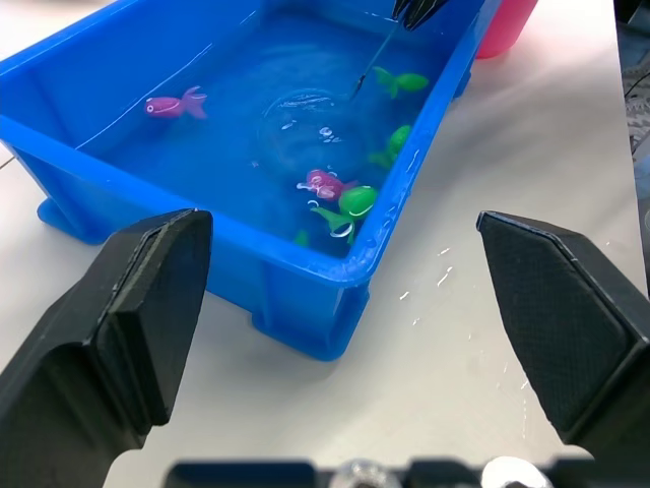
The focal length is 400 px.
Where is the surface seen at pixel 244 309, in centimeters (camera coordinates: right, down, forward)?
(-3.9, 3.4, 20.1)

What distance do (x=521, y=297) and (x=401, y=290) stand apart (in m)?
0.14

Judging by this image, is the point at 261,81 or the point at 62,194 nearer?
the point at 62,194

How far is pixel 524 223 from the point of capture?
0.270 feet

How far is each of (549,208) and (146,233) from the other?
271 mm

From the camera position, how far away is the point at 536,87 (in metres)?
0.35

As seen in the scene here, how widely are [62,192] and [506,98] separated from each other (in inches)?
13.07

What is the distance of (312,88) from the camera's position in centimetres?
28.5

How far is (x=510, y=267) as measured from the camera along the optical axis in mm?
85

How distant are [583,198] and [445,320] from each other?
0.500ft

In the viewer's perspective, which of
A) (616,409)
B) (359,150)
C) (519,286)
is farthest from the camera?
(359,150)

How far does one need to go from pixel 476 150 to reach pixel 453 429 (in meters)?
0.20

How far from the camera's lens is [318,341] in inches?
7.21

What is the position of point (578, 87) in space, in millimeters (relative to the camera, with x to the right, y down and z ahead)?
(233, -139, 355)

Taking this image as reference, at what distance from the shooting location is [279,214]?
0.23 meters

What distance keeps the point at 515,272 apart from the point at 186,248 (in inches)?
2.65

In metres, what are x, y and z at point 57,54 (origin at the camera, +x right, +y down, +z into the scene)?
(-0.127, -0.090, 0.191)

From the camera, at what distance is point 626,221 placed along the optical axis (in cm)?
26.5

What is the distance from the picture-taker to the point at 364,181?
0.24 m

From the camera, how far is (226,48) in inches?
11.72

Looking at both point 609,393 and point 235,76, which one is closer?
point 609,393

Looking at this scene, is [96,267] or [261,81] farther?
[261,81]

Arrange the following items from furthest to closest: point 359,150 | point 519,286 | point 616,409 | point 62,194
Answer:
point 359,150 > point 62,194 > point 519,286 > point 616,409
